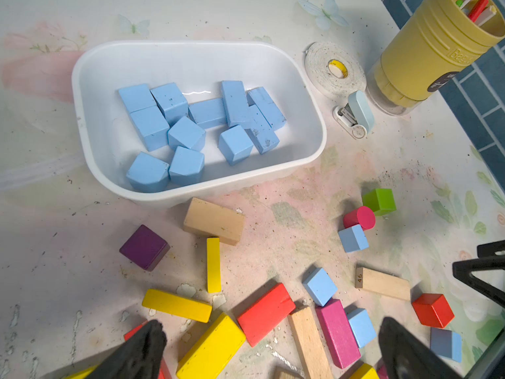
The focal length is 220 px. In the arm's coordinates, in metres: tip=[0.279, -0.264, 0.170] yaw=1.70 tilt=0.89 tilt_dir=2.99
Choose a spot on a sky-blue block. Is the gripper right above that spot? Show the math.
Sky-blue block: pixel (171, 100)
Going straight down, the gripper lands at: (222, 301)
Gap right in the image ≈ -0.079 m
Gap up in the image ≈ 0.201 m
Image right, in the arm's axes = (cos(yaw), sin(yaw)) = (cos(1.70), sin(1.70)) = (-0.129, 0.992)
Image up, in the arm's axes = (-sin(yaw), cos(yaw)) = (-0.992, -0.129)
Move = gap right × image right + gap up × image up = -0.079 × (-0.129, 0.992) + 0.201 × (-0.992, -0.129) = (-0.189, -0.104) m
New position = tip + move = (0.279, -0.264) + (-0.189, -0.104) = (0.090, -0.368) m
Length of the move = √((-0.189)² + (-0.104)²) = 0.216 m
Lined up (within 0.02 m)? 0.216 ≥ 0.02, so no
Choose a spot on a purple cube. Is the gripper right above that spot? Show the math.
Purple cube: pixel (144, 249)
Going straight down, the gripper lands at: (222, 301)
Gap right in the image ≈ -0.077 m
Gap up in the image ≈ 0.043 m
Image right, in the arm's axes = (cos(yaw), sin(yaw)) = (cos(1.70), sin(1.70)) = (-0.129, 0.992)
Image up, in the arm's axes = (-sin(yaw), cos(yaw)) = (-0.992, -0.129)
Move = gap right × image right + gap up × image up = -0.077 × (-0.129, 0.992) + 0.043 × (-0.992, -0.129) = (-0.033, -0.082) m
New position = tip + move = (0.279, -0.264) + (-0.033, -0.082) = (0.246, -0.346) m
Length of the move = √((-0.033)² + (-0.082)²) = 0.088 m
Lined up (within 0.02 m)? 0.088 ≥ 0.02, so no
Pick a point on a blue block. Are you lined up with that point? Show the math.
Blue block: pixel (147, 174)
Going straight down, the gripper lands at: (222, 301)
Gap right in the image ≈ -0.088 m
Gap up in the image ≈ 0.112 m
Image right, in the arm's axes = (cos(yaw), sin(yaw)) = (cos(1.70), sin(1.70)) = (-0.129, 0.992)
Image up, in the arm's axes = (-sin(yaw), cos(yaw)) = (-0.992, -0.129)
Move = gap right × image right + gap up × image up = -0.088 × (-0.129, 0.992) + 0.112 × (-0.992, -0.129) = (-0.100, -0.102) m
New position = tip + move = (0.279, -0.264) + (-0.100, -0.102) = (0.179, -0.366) m
Length of the move = √((-0.100)² + (-0.102)²) = 0.143 m
Lined up (within 0.02 m)? 0.143 ≥ 0.02, so no
